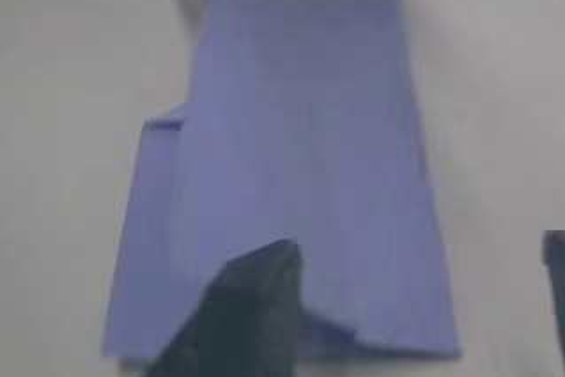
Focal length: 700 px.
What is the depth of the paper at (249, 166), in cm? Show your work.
Physical size ≈ 7.3 cm
Edge pixels: (137, 170), (424, 162)
Size in pixels = √((424 - 137)² + (170 - 162)²) = 287 px
Depth = focal length · physical size / size in pixels = 700 · 7.3 / 287 = 17.8 cm
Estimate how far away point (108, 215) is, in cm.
17.1
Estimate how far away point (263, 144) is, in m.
0.171
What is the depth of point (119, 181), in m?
0.177
